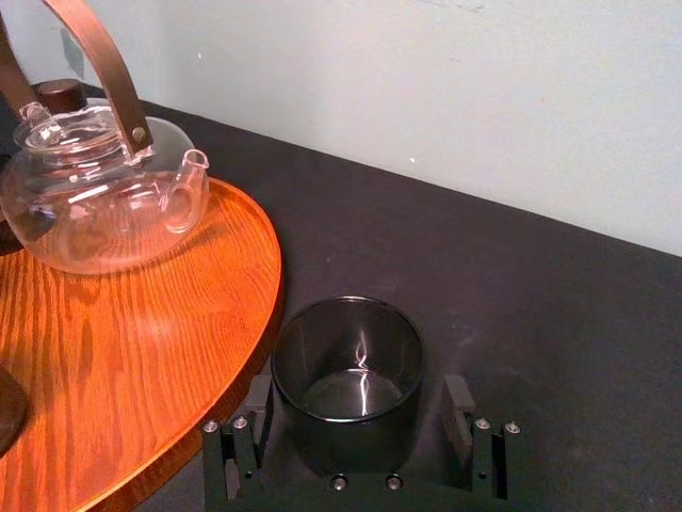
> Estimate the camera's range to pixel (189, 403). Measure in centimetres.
Approximately 23.1 centimetres.
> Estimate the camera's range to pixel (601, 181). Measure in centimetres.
Approximately 31.6 centimetres.
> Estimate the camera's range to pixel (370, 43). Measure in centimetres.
Approximately 36.4 centimetres.
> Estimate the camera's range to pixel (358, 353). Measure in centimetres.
Approximately 23.3 centimetres.
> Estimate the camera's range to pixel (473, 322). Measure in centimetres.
Approximately 26.8 centimetres.
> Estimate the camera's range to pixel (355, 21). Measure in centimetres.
Approximately 36.1 centimetres.
